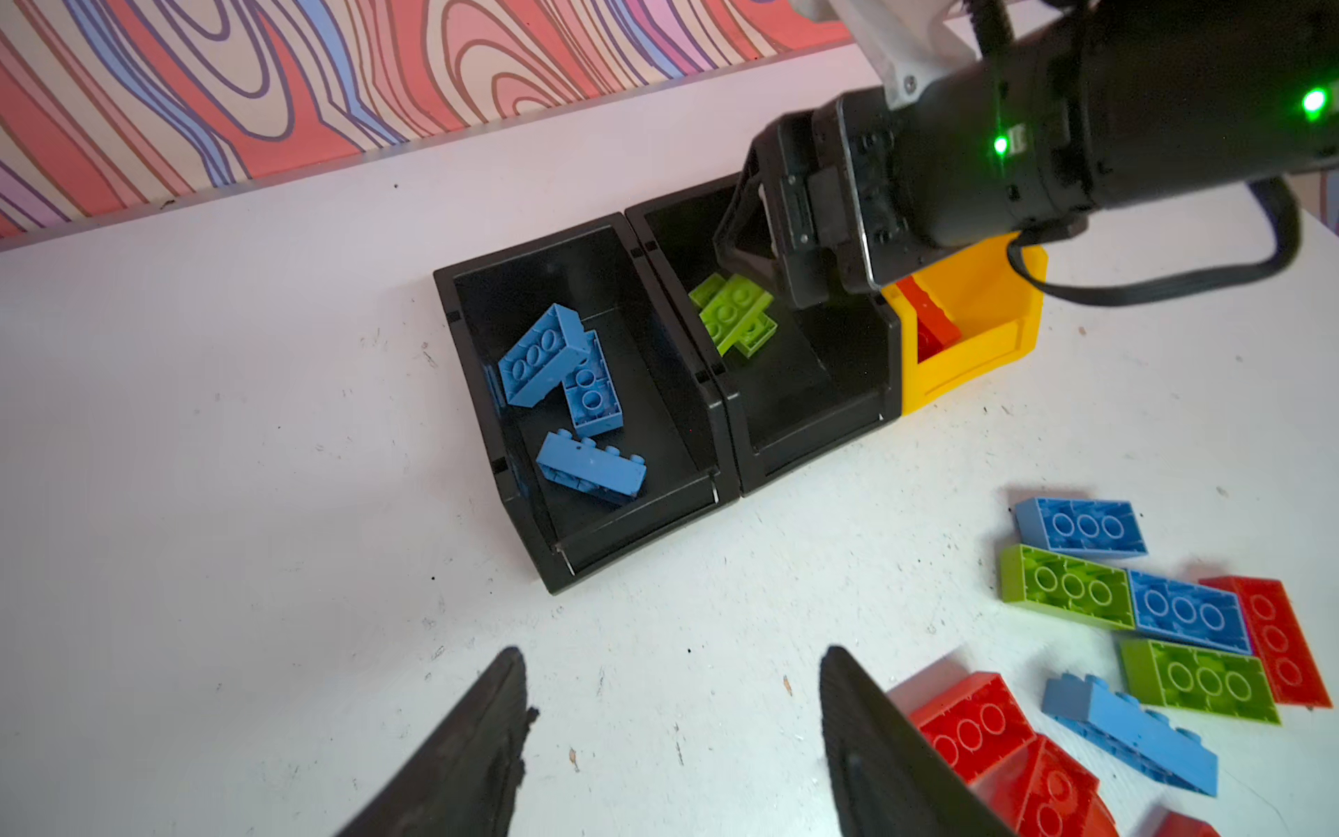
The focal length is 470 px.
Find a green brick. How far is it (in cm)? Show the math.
Position in the image: (1174, 675)
Opposite edges: (1196, 710), (1206, 649)
Span in pixels = √((1206 − 1196)² + (710 − 649)²) = 62 px
Physical span ≈ 3.4 cm
Depth = focal length × physical span / span in pixels = 470 × 3.4 / 62 = 25.8 cm
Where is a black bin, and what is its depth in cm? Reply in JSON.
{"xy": [583, 268], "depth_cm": 31.5}
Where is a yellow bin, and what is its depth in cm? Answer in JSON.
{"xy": [987, 300], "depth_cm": 34.7}
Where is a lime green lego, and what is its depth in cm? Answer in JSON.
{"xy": [727, 315], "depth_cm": 34.5}
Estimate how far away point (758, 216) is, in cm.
22.6
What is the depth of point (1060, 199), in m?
0.147
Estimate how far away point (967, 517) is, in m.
0.314
